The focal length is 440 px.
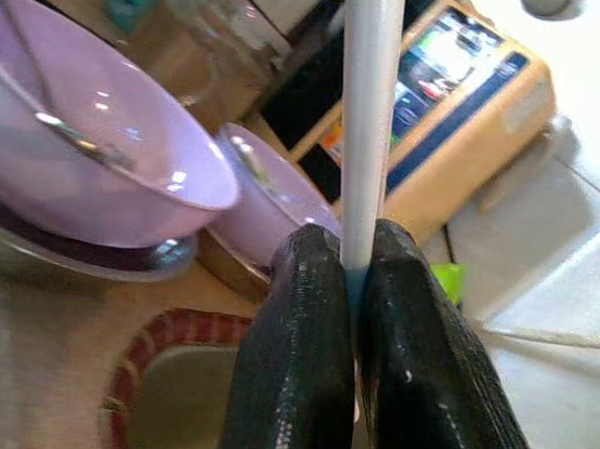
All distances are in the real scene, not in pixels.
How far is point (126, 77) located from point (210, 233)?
0.112 m

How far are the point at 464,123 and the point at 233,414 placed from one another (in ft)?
1.234

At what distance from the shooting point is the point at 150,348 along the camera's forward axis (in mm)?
212

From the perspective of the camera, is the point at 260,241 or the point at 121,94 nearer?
the point at 121,94

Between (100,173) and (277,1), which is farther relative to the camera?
(277,1)

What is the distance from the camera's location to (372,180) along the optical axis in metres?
0.069

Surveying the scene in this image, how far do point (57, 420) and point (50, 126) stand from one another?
0.101 m

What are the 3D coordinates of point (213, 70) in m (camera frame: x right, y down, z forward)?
(-0.082, -0.146, 0.407)

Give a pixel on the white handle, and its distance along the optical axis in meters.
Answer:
[373,94], 0.065 meters

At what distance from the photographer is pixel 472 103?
38.0cm

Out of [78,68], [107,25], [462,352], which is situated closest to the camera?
[462,352]

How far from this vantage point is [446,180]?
0.408 metres

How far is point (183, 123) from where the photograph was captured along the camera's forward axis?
0.283 meters

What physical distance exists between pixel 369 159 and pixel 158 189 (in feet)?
0.393

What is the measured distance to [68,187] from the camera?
16.3 centimetres

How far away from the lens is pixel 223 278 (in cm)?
30.1

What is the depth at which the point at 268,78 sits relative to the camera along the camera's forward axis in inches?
17.59

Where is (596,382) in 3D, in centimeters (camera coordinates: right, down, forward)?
(28.8, 15.3, 41.7)
